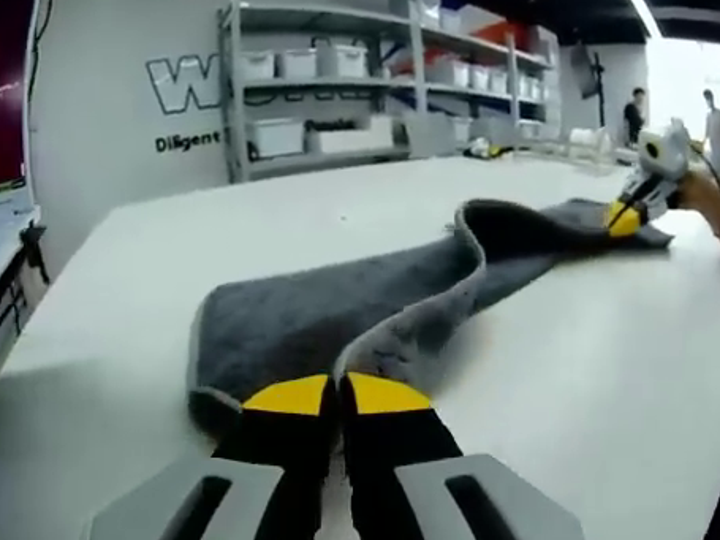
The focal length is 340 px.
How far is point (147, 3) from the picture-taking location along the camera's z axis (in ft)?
5.227

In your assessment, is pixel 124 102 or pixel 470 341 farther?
pixel 124 102

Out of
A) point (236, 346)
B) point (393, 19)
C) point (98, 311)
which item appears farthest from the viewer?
point (393, 19)

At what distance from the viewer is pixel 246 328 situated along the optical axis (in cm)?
25.7

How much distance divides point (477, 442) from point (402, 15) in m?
3.351

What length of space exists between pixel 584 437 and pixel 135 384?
0.293 meters

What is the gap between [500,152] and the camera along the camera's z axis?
4.396 ft

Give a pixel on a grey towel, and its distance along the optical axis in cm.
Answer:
(344, 309), 28.4 cm

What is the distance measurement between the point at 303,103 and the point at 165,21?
1.430 metres

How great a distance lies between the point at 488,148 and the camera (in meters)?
1.324

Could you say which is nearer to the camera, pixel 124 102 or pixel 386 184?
pixel 386 184

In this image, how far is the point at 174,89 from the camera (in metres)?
2.025

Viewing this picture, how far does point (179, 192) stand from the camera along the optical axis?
2.335 meters

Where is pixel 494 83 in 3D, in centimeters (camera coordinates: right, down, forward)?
(152.8, -198.5, 307.0)

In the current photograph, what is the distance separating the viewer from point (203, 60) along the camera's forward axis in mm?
2060

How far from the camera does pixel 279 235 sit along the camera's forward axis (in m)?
0.503

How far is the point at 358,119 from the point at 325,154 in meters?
0.698

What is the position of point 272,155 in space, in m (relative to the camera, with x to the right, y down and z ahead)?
(-0.633, -0.826, 2.299)
